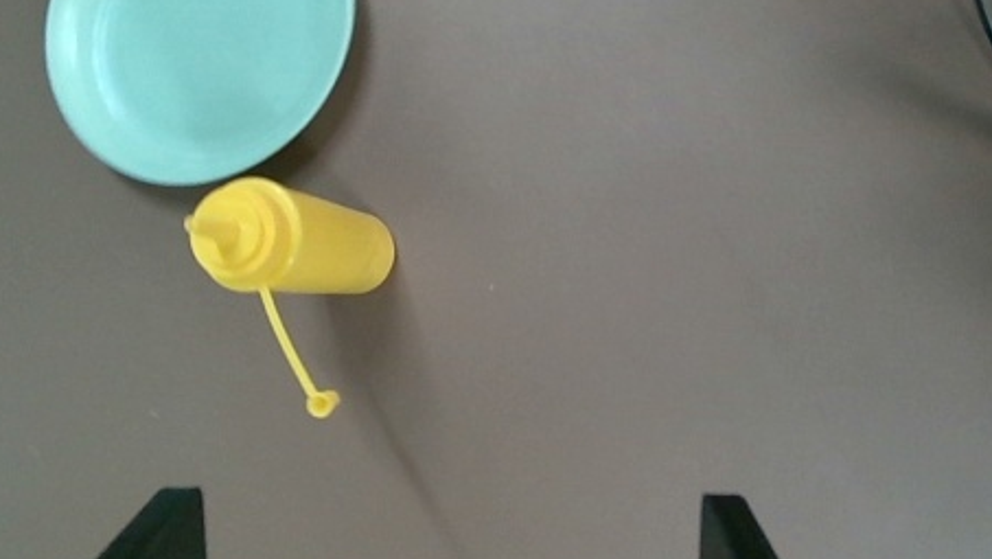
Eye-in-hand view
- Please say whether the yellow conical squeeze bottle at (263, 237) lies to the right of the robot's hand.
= no
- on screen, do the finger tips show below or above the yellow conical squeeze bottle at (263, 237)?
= below
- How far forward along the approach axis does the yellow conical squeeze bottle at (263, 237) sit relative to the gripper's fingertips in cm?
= 18.7
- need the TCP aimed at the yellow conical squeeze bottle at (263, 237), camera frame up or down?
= up
